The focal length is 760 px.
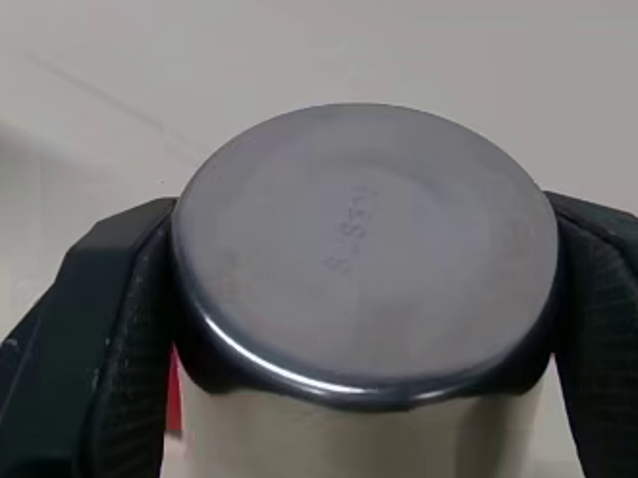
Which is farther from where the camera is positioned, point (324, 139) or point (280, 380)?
point (324, 139)

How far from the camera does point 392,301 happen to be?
0.270 ft

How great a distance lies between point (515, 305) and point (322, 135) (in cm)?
3.4

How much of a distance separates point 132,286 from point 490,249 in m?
0.04

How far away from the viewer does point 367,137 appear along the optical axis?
10.1 centimetres

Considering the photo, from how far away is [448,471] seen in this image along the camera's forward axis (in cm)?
8.6

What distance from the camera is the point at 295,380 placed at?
7.6cm

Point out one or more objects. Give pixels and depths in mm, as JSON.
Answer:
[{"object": "silver cup", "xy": [355, 326], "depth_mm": 80}]

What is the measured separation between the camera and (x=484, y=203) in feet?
0.30

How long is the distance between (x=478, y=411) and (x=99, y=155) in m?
0.23

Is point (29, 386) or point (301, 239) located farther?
point (301, 239)

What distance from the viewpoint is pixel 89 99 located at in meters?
0.30

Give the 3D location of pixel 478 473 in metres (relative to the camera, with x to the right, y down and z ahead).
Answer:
(0.018, 0.026, 0.090)

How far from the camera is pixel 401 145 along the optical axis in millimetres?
100

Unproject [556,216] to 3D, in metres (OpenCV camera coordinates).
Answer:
(0.029, -0.003, 0.094)

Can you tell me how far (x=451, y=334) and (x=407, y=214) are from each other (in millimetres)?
17

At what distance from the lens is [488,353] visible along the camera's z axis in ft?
0.26
